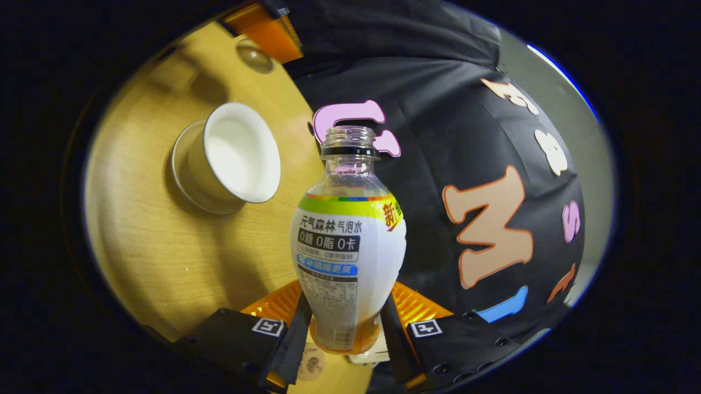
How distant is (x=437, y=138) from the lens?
57.2 cm

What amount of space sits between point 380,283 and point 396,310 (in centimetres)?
3.2

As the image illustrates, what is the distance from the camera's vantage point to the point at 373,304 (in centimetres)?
7.9

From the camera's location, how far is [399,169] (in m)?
0.598

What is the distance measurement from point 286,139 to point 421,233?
0.496 meters

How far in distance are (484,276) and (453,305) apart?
0.150 m

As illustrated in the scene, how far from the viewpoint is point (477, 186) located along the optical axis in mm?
478

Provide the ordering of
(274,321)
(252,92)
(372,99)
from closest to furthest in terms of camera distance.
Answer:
(274,321) → (252,92) → (372,99)

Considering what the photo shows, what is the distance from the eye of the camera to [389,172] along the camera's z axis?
60.7 cm

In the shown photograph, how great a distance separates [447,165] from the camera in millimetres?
536

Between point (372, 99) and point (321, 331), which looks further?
point (372, 99)

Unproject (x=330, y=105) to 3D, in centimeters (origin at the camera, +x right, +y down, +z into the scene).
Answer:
(-8.6, -44.6, 67.2)

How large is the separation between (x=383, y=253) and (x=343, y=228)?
0.022m

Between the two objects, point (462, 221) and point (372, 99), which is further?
point (372, 99)

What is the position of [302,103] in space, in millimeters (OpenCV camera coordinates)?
(-196, -436, 616)

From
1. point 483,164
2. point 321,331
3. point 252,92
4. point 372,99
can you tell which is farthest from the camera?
point 372,99

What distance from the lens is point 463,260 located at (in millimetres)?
444

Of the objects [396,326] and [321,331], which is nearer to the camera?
[396,326]

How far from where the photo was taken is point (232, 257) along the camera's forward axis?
0.484 feet

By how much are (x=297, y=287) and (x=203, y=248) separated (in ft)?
0.332

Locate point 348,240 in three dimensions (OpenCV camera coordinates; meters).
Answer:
(-0.001, 0.019, 0.068)

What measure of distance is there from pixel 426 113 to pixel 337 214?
75.4cm

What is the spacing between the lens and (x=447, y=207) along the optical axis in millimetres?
496
